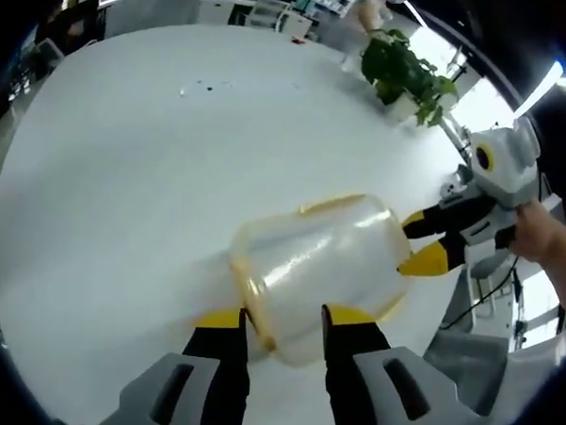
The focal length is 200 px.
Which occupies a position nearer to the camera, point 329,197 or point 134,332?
point 134,332

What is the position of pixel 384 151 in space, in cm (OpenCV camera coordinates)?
(24.2, -14.7, 41.8)

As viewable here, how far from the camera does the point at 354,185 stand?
0.31 m

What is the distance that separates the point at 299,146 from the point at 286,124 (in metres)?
0.05

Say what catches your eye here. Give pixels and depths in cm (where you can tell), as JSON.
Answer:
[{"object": "clear plastic food container", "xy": [314, 261]}, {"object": "white table", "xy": [121, 157], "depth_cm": 18.2}, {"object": "potted green plant", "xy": [403, 68], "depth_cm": 38.3}]

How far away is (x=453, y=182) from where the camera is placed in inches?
24.96

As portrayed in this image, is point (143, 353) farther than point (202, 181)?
No

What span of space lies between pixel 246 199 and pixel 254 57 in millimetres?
445

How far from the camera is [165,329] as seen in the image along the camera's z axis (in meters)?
0.13

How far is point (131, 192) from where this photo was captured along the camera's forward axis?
0.569 feet

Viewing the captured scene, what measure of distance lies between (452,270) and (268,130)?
519mm

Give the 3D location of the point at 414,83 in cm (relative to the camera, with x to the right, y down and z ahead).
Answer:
(38.5, -38.1, 40.0)

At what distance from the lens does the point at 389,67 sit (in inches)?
16.46

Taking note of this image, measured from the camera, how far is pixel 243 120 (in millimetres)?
283

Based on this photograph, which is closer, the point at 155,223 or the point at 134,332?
the point at 134,332

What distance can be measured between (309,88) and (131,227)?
467mm

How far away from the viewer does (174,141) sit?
0.22 meters

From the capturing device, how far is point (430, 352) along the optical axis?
21.9 centimetres
